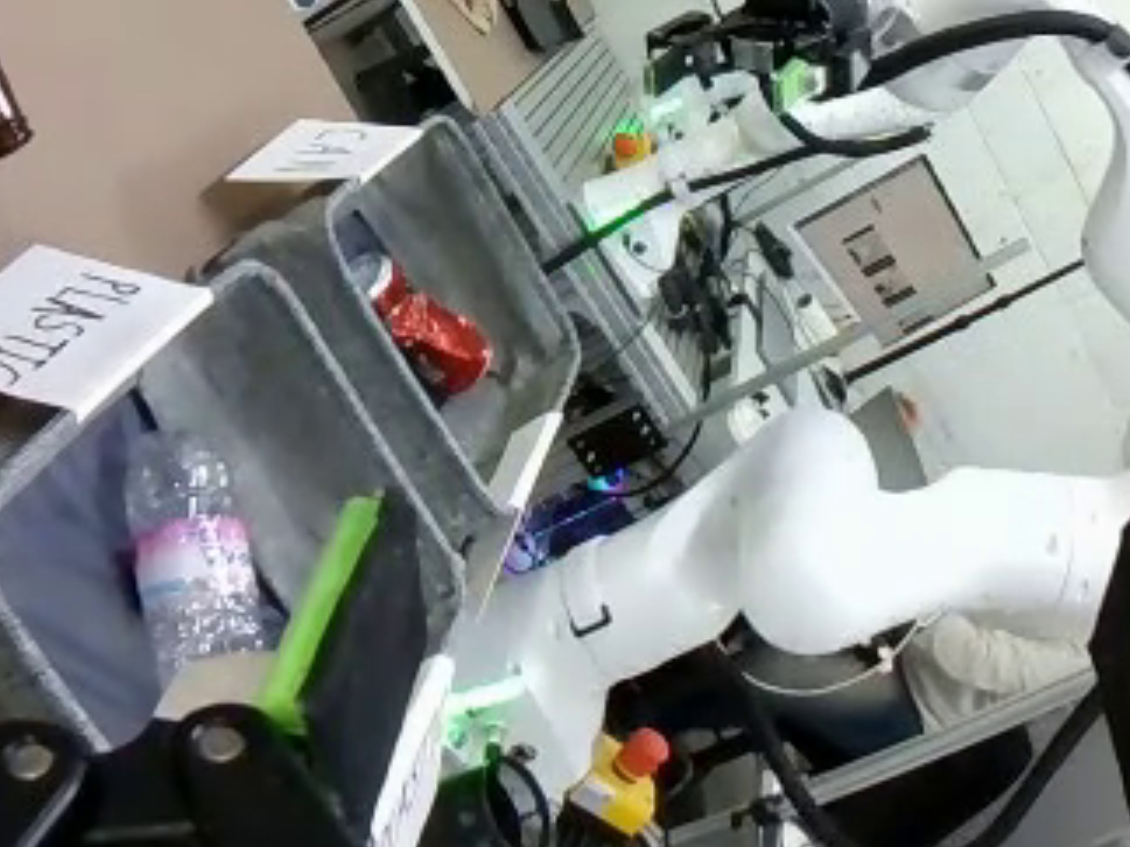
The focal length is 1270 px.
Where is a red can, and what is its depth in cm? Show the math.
Pixel: (442, 341)
Edge pixels: (384, 256), (471, 387)
Span in pixels = √((471 - 384)² + (387 - 256)²) = 157 px
Physical span ≈ 11.5 cm
Distance from the camera = focal length × physical span / span in pixels = 1270 × 11.5 / 157 = 93.0 cm
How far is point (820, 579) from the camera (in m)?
0.859
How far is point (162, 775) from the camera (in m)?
0.097
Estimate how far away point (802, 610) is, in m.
0.868
